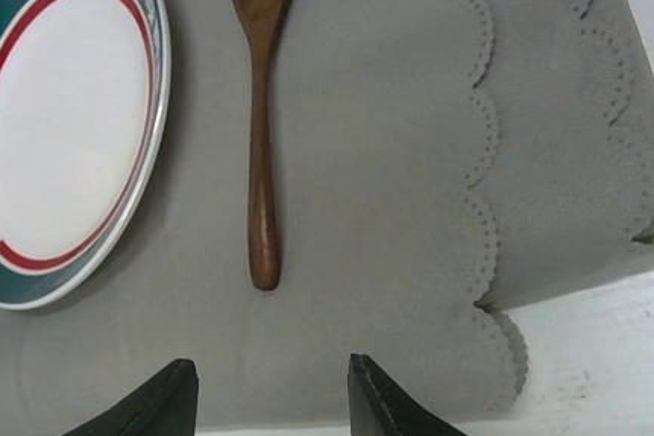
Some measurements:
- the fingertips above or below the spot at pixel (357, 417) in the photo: above
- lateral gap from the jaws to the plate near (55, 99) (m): left 0.123
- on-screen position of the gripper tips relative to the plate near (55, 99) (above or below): below
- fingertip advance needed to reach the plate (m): 0.210
